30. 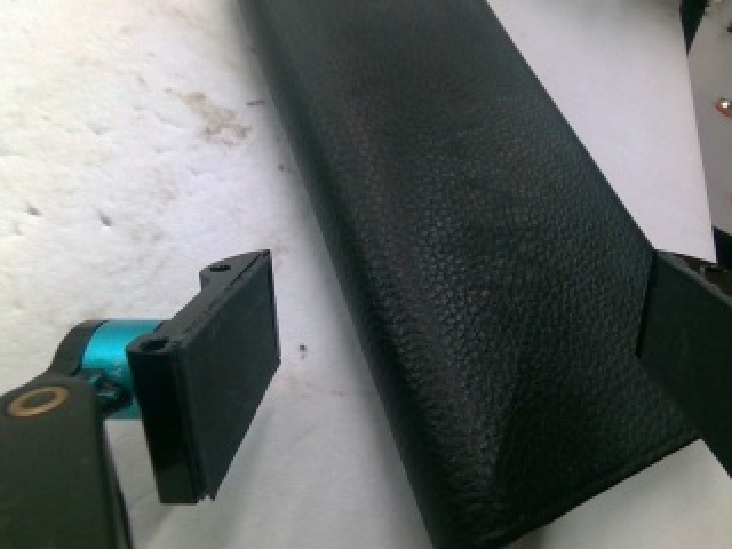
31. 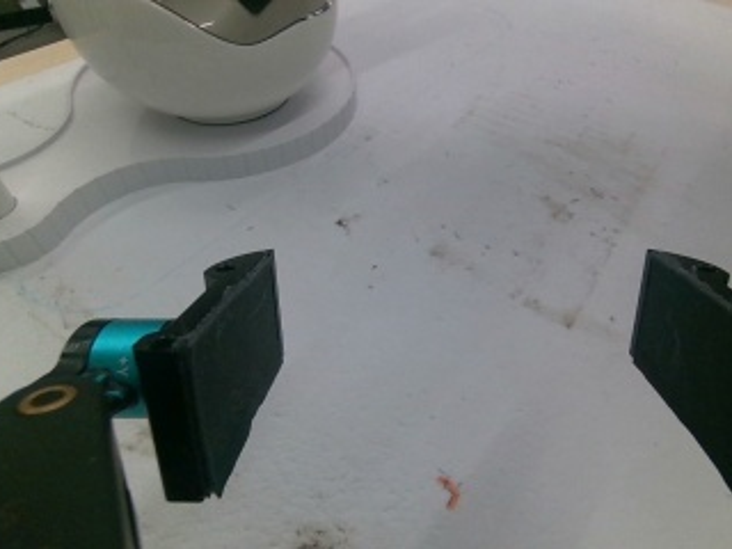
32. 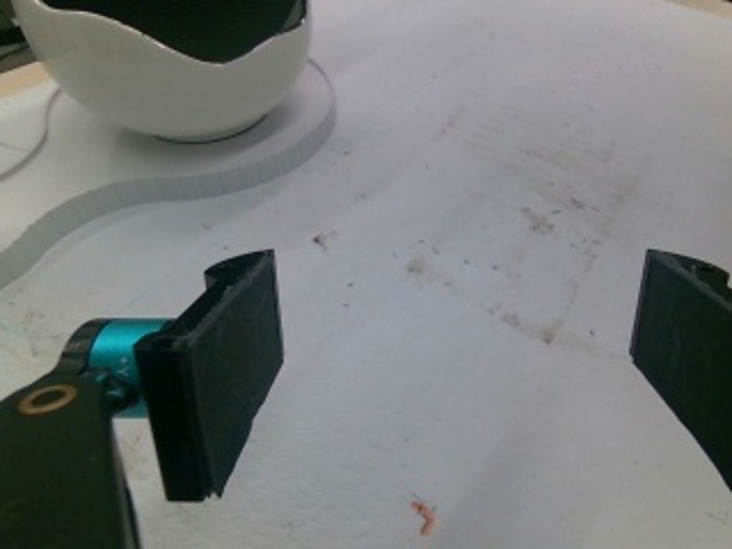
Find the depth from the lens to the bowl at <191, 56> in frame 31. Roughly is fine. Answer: 23 cm
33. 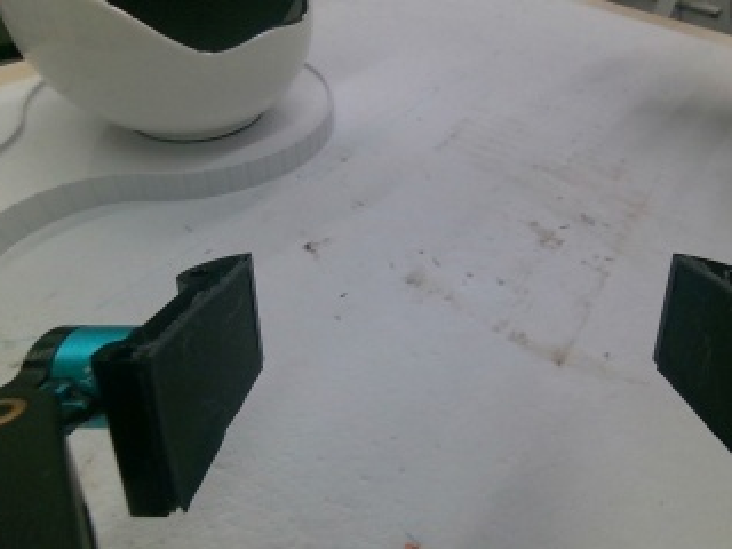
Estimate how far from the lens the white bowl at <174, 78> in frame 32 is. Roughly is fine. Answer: 23 cm
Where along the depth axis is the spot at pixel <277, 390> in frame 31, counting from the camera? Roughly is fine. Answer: 20 cm
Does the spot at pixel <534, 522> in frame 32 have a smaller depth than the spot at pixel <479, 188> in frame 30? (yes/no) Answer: no
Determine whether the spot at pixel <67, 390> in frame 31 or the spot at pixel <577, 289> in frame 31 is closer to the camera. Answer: the spot at pixel <67, 390> in frame 31
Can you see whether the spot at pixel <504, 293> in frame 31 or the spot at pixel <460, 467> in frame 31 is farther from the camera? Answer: the spot at pixel <504, 293> in frame 31
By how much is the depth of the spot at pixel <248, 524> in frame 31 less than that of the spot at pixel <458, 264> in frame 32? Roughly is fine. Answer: 8 cm
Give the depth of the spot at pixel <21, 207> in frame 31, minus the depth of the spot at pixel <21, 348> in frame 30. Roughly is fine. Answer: 14 cm
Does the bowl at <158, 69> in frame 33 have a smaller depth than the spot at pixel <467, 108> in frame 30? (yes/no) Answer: no
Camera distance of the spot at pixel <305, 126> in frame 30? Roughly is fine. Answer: 14 cm
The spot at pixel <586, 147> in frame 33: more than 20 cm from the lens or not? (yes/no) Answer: yes
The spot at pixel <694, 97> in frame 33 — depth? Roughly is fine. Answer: 37 cm
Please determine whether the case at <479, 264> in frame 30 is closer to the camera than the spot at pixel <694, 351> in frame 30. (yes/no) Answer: no
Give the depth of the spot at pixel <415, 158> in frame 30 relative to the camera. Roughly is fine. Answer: 14 cm
